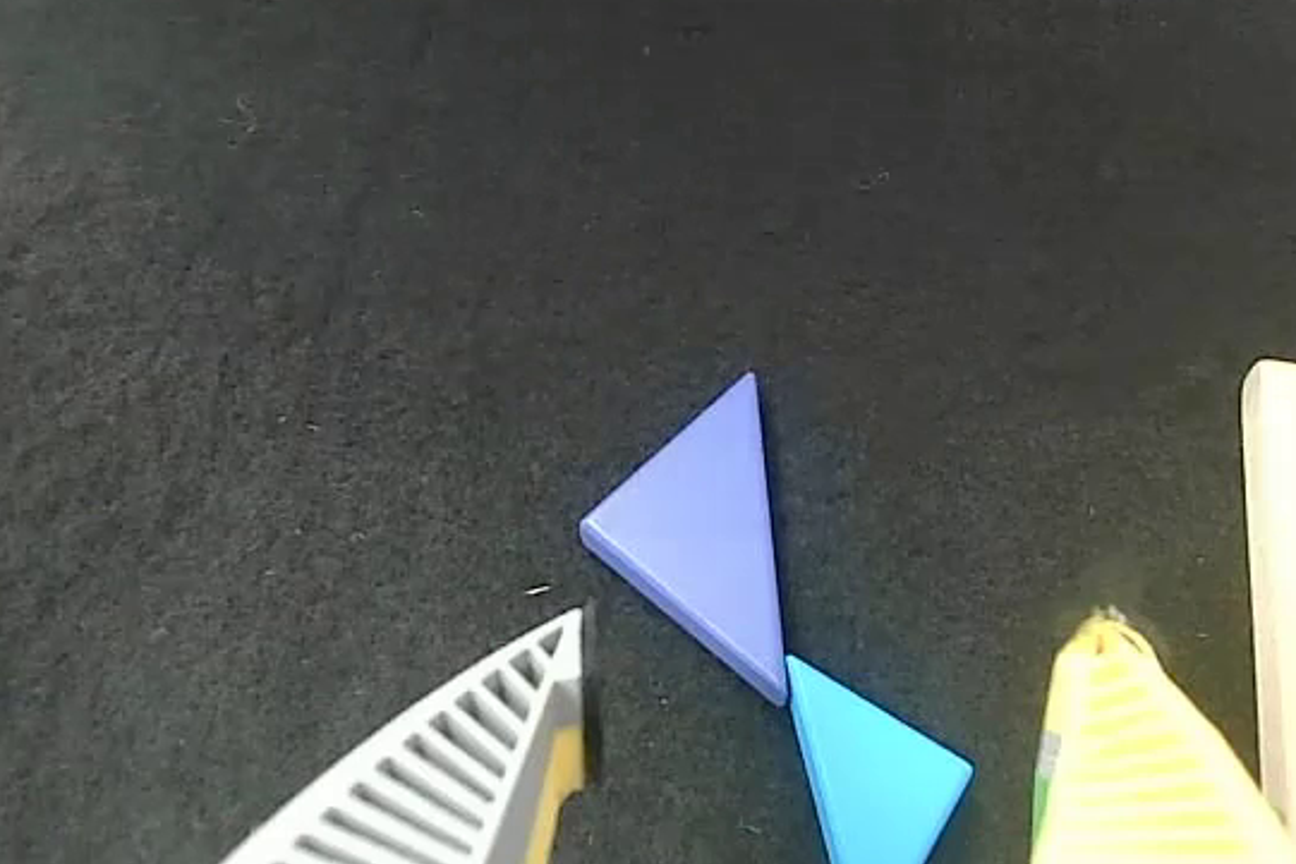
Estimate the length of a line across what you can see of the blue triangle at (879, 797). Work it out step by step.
True span ≈ 2.5 cm
Endpoints: (818, 813), (971, 774)
Span in pixels = sqrt((971 - 818)^2 + (813 - 774)^2) = 158 px
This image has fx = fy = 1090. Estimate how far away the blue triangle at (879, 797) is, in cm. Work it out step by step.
Distance = focal length * true span / span in pixels = 1090 * 2.5 / 158 = 17.2 cm
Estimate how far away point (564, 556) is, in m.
0.20
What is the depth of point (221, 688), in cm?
19.0
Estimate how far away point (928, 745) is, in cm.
17.6
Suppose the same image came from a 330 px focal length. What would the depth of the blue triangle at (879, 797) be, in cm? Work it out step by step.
Distance = focal length * true span / span in pixels = 330 * 2.5 / 158 = 5.2 cm
